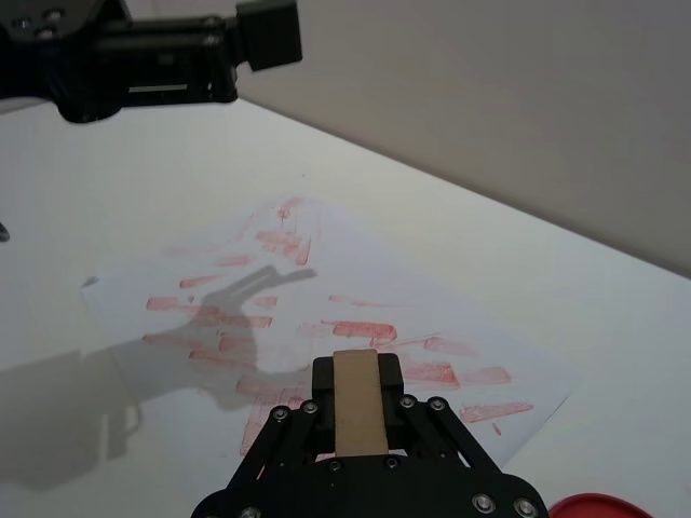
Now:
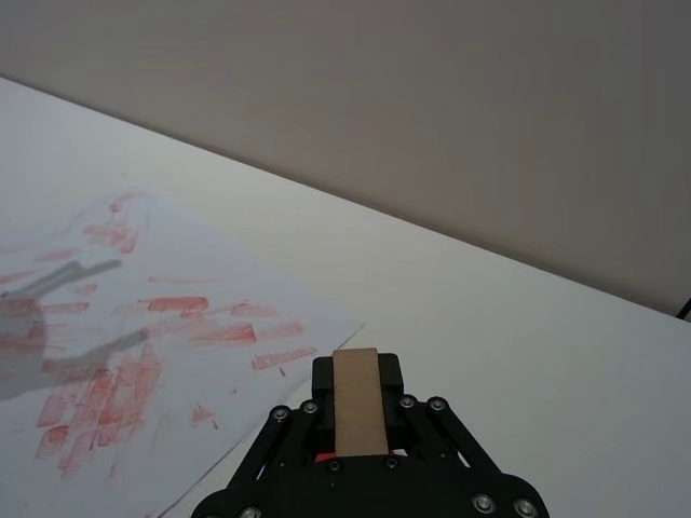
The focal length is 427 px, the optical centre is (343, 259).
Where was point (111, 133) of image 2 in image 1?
[270, 133]
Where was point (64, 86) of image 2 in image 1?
hidden
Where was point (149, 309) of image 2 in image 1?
[335, 332]
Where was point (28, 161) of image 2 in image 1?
[196, 159]
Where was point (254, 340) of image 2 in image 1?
[456, 384]
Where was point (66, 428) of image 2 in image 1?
hidden
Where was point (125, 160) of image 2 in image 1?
[287, 162]
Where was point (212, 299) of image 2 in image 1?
[399, 328]
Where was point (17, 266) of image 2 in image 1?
[199, 268]
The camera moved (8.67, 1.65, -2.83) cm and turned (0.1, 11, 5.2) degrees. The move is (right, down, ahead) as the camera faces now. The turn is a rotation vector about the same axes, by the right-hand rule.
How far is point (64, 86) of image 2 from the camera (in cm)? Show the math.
Same point in image 1: hidden, so can't triangulate
Depth by eye ≈ 63.9 cm
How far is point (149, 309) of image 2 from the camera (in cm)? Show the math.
Same point in image 1: (335, 332)
Lens distortion: small
With the camera's turn undone = (335, 332) rotated by (-0.1, -11, -5.2) degrees = (259, 339)
Disparity in x = 259 − 149 = 110 px
Pixels from centre = 259 − 343 = -84 px
Depth = (focal length × move right − pixels from centre × move ahead) / disparity = (427 × 8.67 − (-84) × (-2.83)) / 110 = (3702.09 − 237.72) / 110 = 3464.37 / 110 = 31.5 cm
